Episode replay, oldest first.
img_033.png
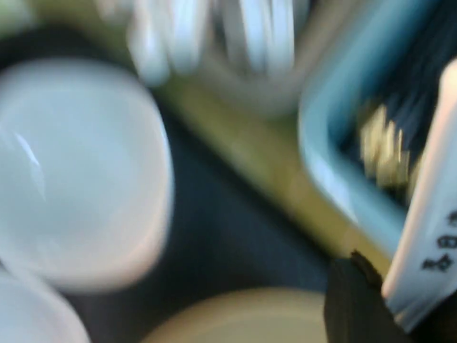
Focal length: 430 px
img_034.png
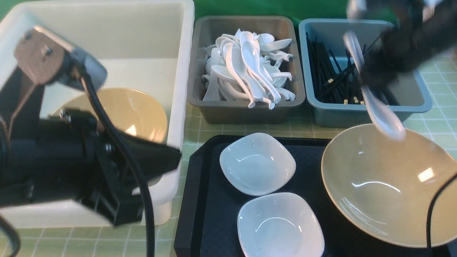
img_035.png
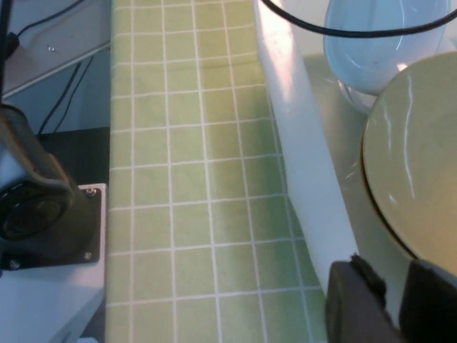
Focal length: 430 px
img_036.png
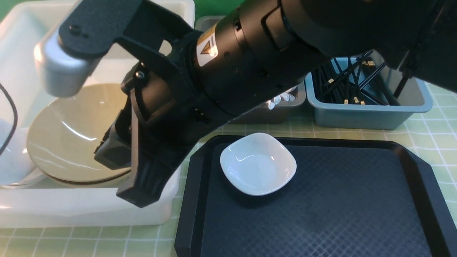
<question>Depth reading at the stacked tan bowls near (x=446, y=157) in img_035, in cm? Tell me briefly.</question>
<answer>About 41.1 cm.</answer>
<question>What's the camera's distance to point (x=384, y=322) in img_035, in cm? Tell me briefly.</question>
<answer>It's about 8.2 cm away.</answer>
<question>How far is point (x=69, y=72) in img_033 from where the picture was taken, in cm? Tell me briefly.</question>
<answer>It's about 32.4 cm away.</answer>
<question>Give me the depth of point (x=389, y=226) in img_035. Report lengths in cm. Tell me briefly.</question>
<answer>About 33.2 cm from the camera.</answer>
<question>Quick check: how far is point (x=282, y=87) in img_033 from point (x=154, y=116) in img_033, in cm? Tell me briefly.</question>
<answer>It comes to 10.5 cm.</answer>
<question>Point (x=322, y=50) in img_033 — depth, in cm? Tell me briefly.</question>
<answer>The depth is 24.0 cm.</answer>
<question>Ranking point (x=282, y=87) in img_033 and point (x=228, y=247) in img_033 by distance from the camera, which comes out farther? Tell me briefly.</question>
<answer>Farther: point (x=228, y=247) in img_033</answer>
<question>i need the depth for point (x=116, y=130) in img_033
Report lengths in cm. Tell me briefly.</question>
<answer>Maybe 30.5 cm.</answer>
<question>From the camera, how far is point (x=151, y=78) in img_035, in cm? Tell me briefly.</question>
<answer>Approximately 52.9 cm.</answer>
